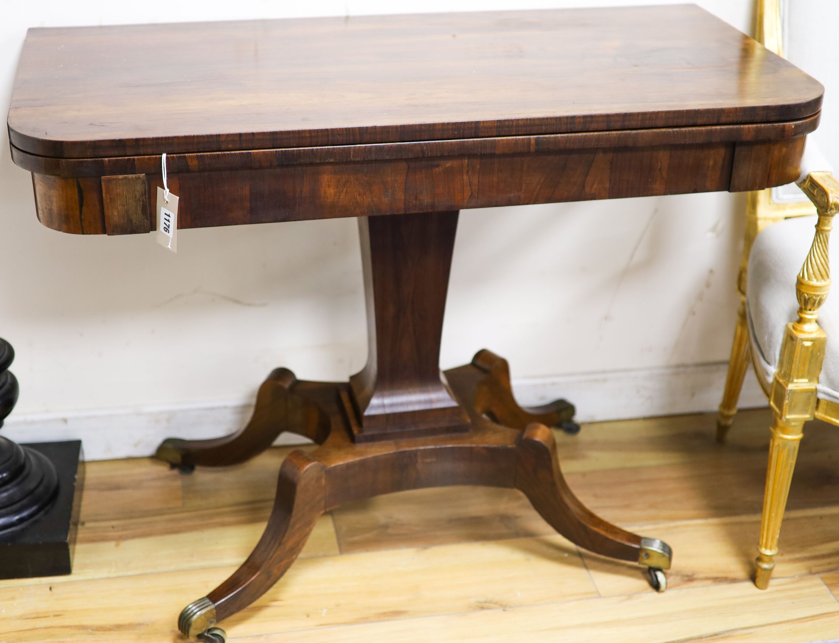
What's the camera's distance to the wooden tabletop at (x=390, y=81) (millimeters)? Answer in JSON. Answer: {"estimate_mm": 1514}
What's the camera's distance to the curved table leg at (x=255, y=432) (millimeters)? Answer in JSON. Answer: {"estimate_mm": 1956}
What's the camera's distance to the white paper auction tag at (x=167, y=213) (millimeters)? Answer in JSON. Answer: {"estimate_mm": 1387}
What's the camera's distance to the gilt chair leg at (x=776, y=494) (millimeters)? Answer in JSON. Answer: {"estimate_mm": 1730}
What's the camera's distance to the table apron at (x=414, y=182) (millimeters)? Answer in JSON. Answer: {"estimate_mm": 1430}
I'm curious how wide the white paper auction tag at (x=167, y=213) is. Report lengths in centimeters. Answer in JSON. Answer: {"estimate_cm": 2.1}
